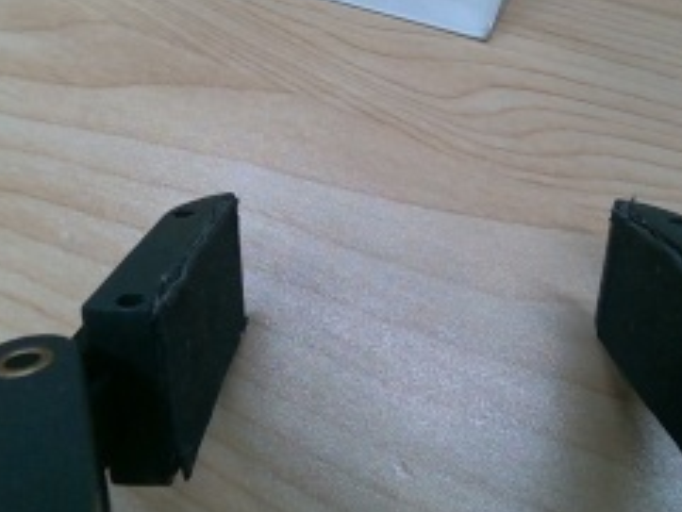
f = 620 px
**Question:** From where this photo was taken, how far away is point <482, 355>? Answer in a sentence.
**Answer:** The camera is 0.104 m from point <482, 355>.

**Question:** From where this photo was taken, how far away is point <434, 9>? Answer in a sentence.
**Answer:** The camera is 0.154 m from point <434, 9>.

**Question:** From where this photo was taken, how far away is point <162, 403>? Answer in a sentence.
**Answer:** The camera is 0.069 m from point <162, 403>.

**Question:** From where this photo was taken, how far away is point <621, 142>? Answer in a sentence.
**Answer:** The camera is 0.129 m from point <621, 142>.

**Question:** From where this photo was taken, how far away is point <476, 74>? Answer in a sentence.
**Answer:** The camera is 0.141 m from point <476, 74>.

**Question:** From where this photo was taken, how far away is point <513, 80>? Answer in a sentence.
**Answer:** The camera is 0.140 m from point <513, 80>.

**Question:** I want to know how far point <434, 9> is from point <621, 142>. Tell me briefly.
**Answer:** Around 0.059 m.

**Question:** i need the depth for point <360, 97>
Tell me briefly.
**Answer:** Somewhere near 0.138 m.

